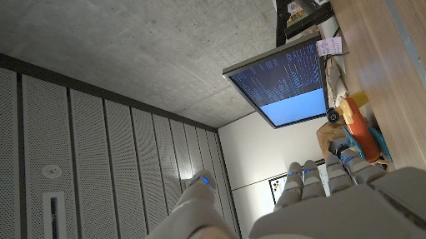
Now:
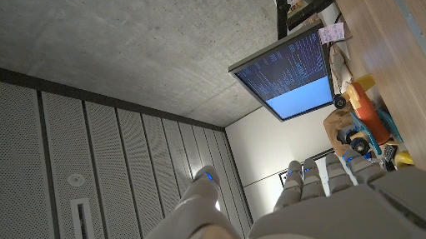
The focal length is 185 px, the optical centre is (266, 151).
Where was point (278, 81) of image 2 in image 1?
[273, 88]
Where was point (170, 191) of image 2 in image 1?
[154, 190]
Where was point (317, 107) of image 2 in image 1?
[310, 117]
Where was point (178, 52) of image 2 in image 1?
[174, 49]
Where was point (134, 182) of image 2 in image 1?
[116, 178]
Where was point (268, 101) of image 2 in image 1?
[262, 107]
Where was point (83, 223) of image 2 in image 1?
[55, 219]
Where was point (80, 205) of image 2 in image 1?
[53, 199]
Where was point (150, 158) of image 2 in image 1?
[136, 154]
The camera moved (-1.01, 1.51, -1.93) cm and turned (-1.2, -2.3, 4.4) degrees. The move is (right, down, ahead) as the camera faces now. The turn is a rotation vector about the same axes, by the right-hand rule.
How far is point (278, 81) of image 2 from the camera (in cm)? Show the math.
In image 1: (273, 88)
Lens distortion: small, but non-square pixels can throw off triangulation
Estimated depth ≈ 85.1 cm
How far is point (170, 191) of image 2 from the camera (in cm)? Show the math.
In image 1: (154, 190)
Lens distortion: small
With the camera's turn undone = (154, 190) rotated by (1.2, 2.3, -4.4) degrees = (167, 193)
Shift in x = 167 - 170 = -3 px, too small to triangulate
Estimated depth ≈ 164.0 cm
